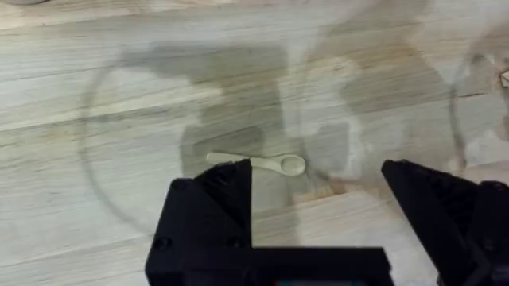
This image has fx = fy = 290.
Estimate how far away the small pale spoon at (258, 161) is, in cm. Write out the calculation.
True span ≈ 11.3 cm
Edges: (206, 157), (305, 166)
Span in the image = √((305 − 206)² + (166 − 157)²) = 99 px
Depth = focal length × true span ÷ span in the image = 290 × 11.3 ÷ 99 = 33.1 cm
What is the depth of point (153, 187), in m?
0.315
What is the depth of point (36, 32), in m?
0.278
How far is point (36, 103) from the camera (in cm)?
28.6
